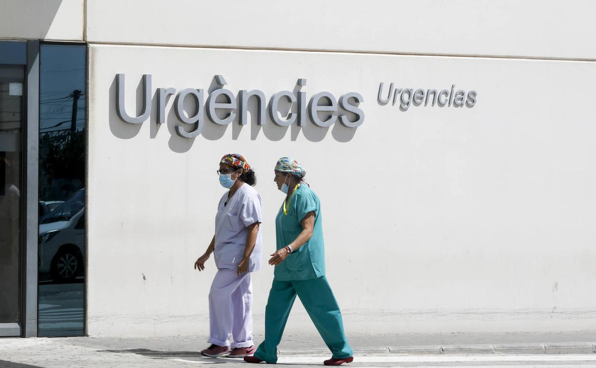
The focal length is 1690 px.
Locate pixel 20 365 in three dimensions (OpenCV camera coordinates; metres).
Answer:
(-2.42, 1.58, 14.70)

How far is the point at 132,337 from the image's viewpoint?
18250 mm

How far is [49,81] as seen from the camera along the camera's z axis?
58.5ft

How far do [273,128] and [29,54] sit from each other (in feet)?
9.69

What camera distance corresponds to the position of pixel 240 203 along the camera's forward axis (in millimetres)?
16078

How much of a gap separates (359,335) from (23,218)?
4.11 m

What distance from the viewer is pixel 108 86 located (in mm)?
18078

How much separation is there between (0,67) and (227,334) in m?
3.99

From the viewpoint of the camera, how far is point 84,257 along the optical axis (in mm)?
18031

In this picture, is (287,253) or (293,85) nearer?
(287,253)

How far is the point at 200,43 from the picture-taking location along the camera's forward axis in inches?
733

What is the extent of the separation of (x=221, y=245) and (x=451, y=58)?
4963 millimetres

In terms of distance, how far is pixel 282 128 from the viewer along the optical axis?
19.1 meters

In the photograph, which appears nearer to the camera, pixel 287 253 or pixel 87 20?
pixel 287 253

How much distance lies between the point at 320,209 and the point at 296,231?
182cm

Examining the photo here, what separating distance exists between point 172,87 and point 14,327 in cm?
309

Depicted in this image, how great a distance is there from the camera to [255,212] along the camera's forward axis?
16031 millimetres

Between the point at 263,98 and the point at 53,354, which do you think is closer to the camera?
the point at 53,354

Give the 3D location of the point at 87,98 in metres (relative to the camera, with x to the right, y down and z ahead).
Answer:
(-2.24, -0.91, 17.97)

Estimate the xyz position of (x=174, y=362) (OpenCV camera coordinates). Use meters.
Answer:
(-1.13, 1.63, 15.49)

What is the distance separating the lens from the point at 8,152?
17.9 m
